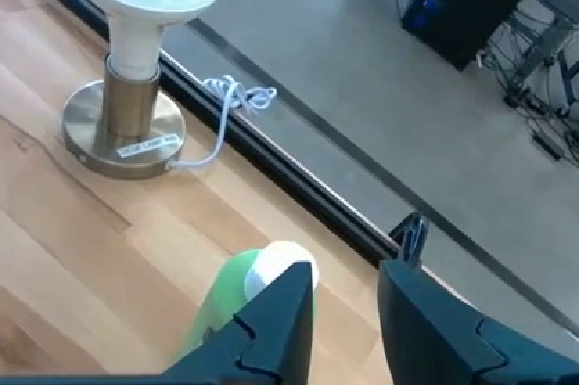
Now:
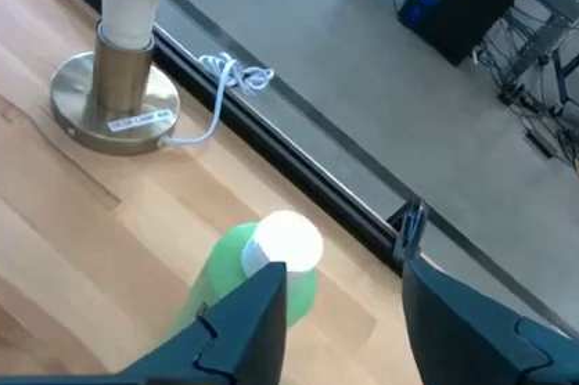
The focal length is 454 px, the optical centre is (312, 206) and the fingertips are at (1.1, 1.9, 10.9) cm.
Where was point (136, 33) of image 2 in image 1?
[142, 66]
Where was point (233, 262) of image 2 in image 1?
[237, 289]
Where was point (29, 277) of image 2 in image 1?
[47, 301]
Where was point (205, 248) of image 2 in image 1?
[213, 269]
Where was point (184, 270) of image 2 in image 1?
[194, 291]
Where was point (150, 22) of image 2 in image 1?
[156, 53]
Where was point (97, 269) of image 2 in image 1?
[111, 292]
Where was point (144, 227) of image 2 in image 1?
[154, 249]
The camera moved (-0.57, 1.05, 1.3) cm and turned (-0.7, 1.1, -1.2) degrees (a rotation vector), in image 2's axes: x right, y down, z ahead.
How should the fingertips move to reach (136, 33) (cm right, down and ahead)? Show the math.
In image 1: (142, 66)
Lens distortion: small
Without the rotation = (142, 66) rotated by (0.7, -1.1, 1.2) degrees = (134, 55)
Shift in y = 55 - 33 = 22 px
Pixels from centre = 55 - 206 = -151 px
Depth = (focal length × move down - pixels from centre × move ahead) / shift = (454 × 1.05 - (-151) × 1.3) / 22 = (476.7 - (-196.3)) / 22 = 673 / 22 = 30.6 cm
Right of the camera = (x - centre x) × depth / focal length = (136 - 312) × 30.6 / 454 = -11.9 cm
Down from the camera = (y - centre y) × depth / focal length = (33 - 206) × 30.6 / 454 = -11.7 cm
From the fingertips = (right, down, depth) - fingertips = (-11.9, -11.7, 30.6) - (1.1, 1.9, 10.9) = (-13.0, -13.6, 19.7) cm
Is that point where the fingertips would close? no
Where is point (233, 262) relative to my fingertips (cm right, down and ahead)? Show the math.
In image 1: (237, 289)
Lens distortion: small
Without the rotation = (237, 289) rotated by (0.7, -1.1, 1.2) degrees = (227, 282)
Shift in y = 282 - 262 = 20 px
Pixels from centre = 282 - 206 = 76 px
Depth = (focal length × move down - pixels from centre × move ahead) / shift = (454 × 1.05 - 76 × 1.3) / 20 = (476.7 - 98.8) / 20 = 377.9 / 20 = 18.9 cm
Right of the camera = (x - centre x) × depth / focal length = (233 - 312) × 18.9 / 454 = -3.3 cm
Down from the camera = (y - centre y) × depth / focal length = (262 - 206) × 18.9 / 454 = 2.3 cm
From the fingertips = (right, down, depth) - fingertips = (-3.3, 2.3, 18.9) - (1.1, 1.9, 10.9) = (-4.4, 0.4, 8.0) cm
Is that point where the fingertips would close? no
